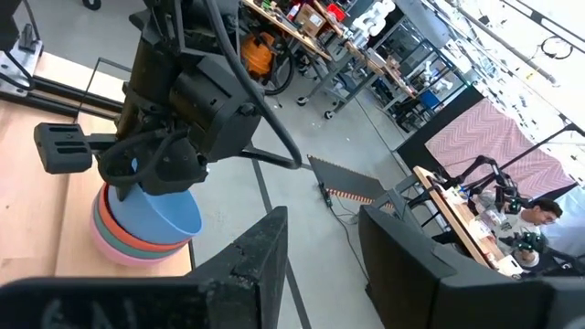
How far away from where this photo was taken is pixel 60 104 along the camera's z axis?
0.588 m

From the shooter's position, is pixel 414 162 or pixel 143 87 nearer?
pixel 143 87

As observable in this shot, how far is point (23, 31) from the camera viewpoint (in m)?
0.614

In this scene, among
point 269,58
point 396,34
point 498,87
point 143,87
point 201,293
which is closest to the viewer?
point 201,293

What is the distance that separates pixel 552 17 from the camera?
2.636 meters

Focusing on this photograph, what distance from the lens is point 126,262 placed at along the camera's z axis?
1.374 ft

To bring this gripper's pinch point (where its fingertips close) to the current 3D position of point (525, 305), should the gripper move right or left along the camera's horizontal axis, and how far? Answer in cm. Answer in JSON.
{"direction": "right", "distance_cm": 2.0}

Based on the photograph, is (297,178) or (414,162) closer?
(297,178)

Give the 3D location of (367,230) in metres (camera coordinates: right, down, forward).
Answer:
(0.024, 0.021, 0.095)

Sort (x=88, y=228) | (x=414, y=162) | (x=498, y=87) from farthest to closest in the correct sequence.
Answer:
(x=414, y=162) → (x=498, y=87) → (x=88, y=228)

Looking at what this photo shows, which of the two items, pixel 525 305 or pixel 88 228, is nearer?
pixel 525 305

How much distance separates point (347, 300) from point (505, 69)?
381.2 cm

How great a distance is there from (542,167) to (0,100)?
166.65 inches

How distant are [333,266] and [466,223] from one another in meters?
0.996

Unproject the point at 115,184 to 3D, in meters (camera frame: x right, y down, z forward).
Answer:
(-0.181, 0.018, 0.300)

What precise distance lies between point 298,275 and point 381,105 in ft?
15.578

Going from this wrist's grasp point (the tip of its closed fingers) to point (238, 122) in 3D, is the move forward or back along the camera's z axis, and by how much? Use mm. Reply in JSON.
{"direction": "forward", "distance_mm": 138}

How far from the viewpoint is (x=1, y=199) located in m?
0.443

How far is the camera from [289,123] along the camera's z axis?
3256mm

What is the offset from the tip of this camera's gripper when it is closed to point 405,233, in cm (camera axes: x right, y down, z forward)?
(2.0, 0.0, -2.9)

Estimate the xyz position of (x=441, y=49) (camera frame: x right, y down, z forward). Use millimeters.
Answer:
(2417, -1899, 4763)

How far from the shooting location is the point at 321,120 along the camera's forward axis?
12.900 feet

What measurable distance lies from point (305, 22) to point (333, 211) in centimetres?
221.4

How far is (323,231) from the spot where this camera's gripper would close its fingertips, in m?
2.390

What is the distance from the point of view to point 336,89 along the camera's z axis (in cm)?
415.8

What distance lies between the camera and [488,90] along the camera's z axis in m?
4.126

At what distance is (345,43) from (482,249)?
8.285 feet
